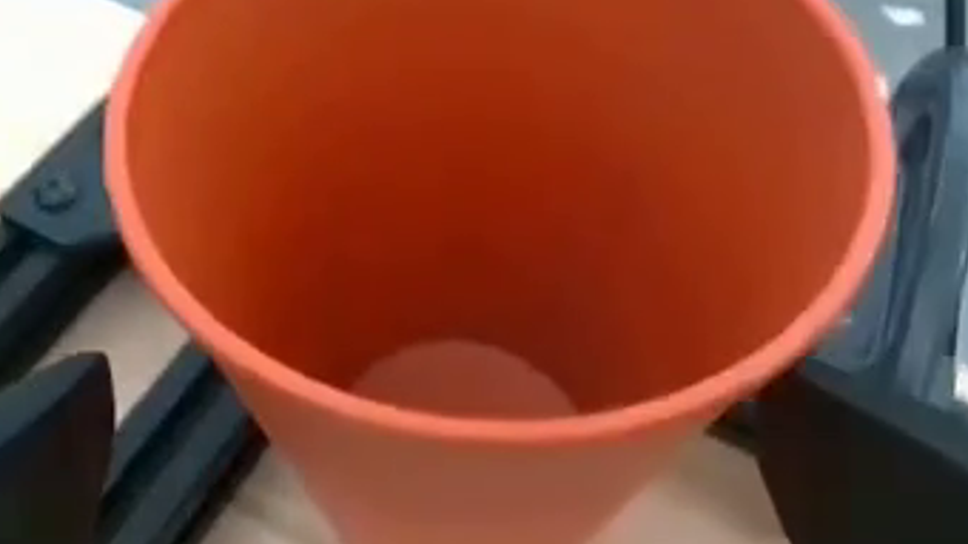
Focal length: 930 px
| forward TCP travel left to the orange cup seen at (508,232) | 4 cm |
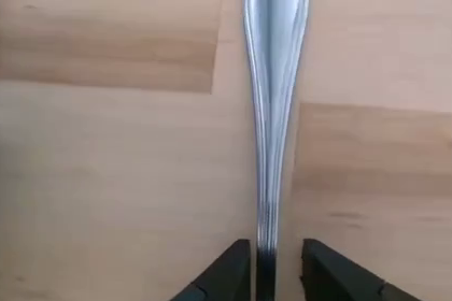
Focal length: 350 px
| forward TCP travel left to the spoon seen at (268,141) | 1 cm |
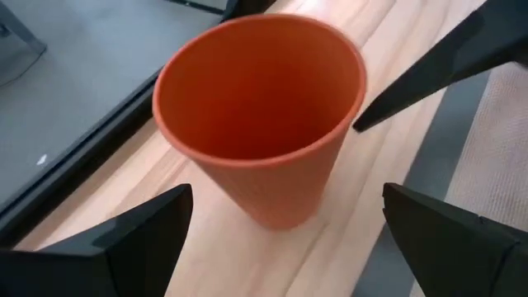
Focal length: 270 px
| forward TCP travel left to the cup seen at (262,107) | 6 cm |
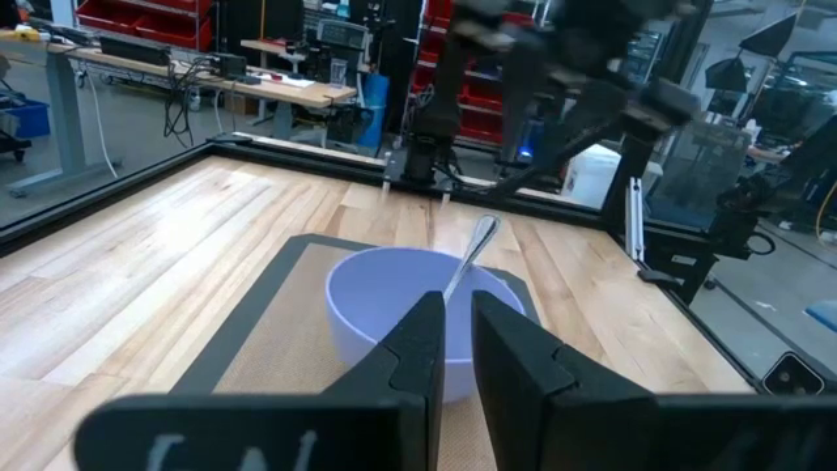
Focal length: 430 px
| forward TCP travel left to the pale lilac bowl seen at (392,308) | 23 cm |
